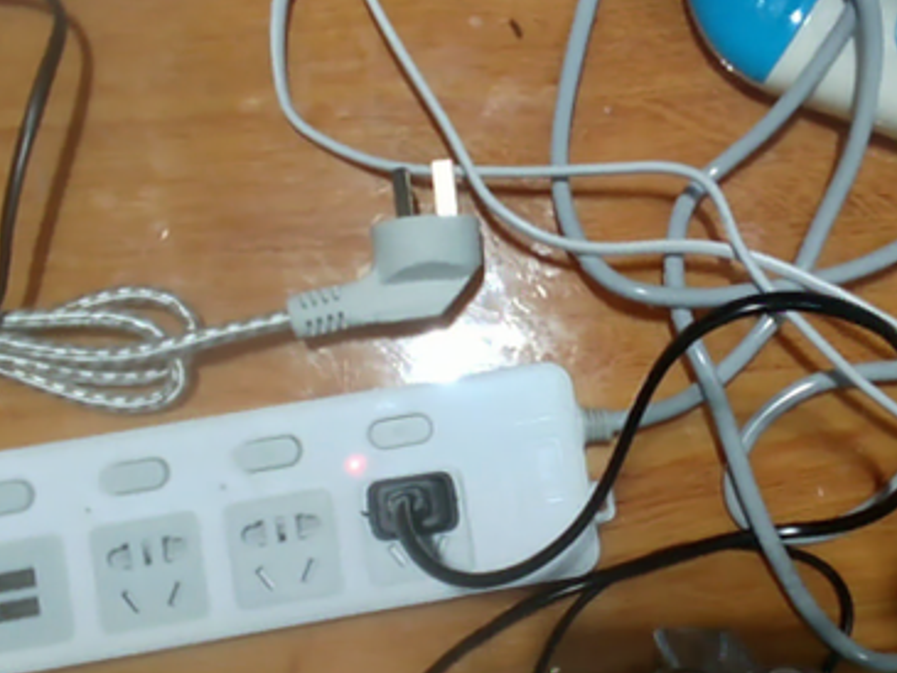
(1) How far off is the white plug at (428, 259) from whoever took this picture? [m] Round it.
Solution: About 0.35m.
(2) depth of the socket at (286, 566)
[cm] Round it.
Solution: 35cm or so.
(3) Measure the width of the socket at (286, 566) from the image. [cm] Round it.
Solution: Somewhere near 3cm.
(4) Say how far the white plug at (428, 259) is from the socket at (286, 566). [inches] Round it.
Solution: About 4in, straight-line.
